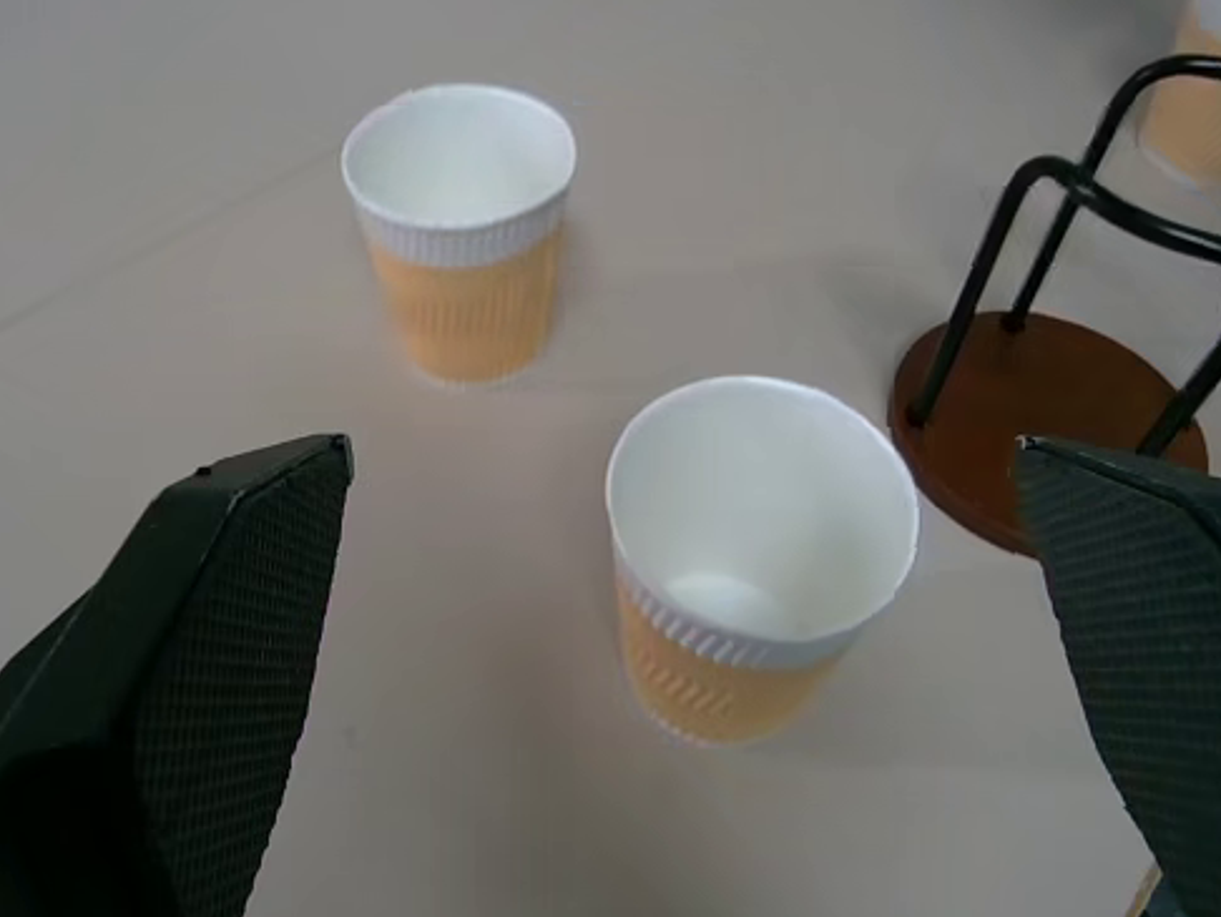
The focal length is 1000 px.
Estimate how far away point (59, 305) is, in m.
0.39
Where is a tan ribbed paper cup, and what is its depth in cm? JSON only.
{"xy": [759, 501], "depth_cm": 26.8}
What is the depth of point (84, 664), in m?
0.06
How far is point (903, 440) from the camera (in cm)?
33.9
